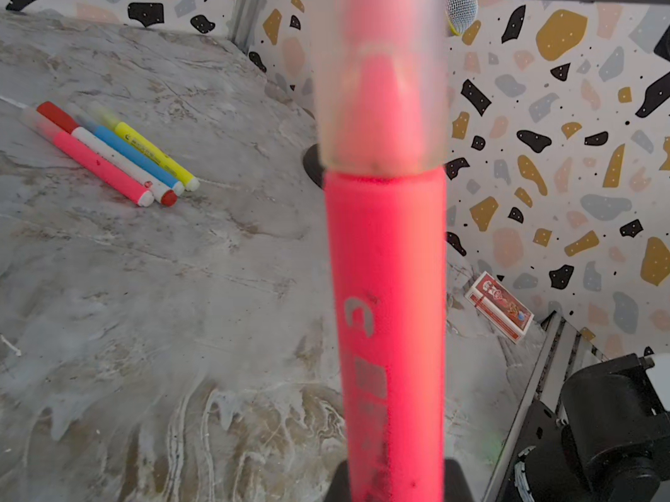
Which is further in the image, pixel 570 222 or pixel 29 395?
pixel 570 222

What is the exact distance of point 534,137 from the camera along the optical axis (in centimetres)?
58.4

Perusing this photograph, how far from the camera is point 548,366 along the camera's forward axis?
527mm

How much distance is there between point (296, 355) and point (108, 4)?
569 millimetres

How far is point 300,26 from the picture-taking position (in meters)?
0.77

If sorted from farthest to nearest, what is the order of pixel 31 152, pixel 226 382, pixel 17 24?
1. pixel 17 24
2. pixel 31 152
3. pixel 226 382

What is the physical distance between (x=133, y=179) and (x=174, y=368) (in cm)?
18.3

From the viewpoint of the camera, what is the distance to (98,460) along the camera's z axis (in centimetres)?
27.9

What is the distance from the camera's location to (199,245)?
1.398 ft

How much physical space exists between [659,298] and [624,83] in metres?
0.29

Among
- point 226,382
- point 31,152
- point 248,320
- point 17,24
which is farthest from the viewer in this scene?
point 17,24

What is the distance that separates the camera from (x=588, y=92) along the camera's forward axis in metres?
0.53

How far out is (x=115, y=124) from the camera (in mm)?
476

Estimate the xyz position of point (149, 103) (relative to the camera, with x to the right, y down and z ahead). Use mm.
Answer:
(-213, -164, 546)

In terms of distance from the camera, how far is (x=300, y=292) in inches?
17.15

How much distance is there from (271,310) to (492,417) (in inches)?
9.73

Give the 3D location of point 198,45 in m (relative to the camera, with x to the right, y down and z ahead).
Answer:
(-0.206, -0.302, 0.709)

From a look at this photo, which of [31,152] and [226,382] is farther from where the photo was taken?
[31,152]

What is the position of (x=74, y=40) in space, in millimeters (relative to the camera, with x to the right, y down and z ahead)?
(-306, -238, 570)

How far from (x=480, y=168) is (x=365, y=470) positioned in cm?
64.5

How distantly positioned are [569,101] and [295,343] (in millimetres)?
476

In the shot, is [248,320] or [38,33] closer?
[248,320]

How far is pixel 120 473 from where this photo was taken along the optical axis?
0.913 ft
